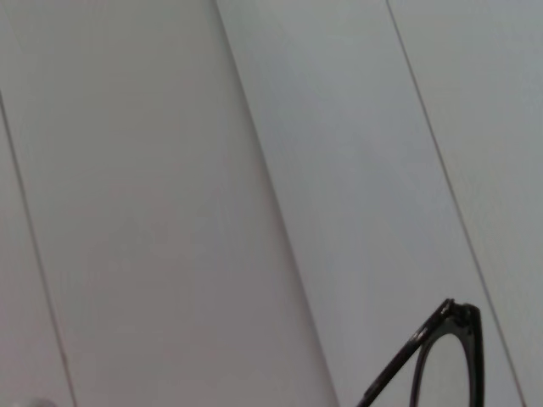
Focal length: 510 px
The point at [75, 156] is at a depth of 24.2 inches.
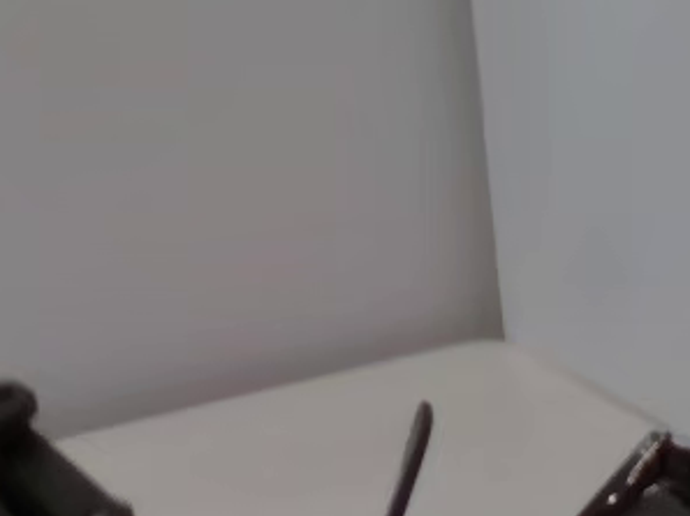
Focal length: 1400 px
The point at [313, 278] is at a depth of 35.5 inches.
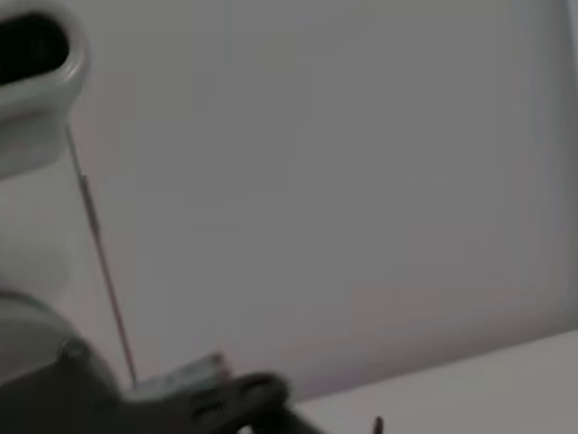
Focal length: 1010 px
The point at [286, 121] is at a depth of 29.3 inches.
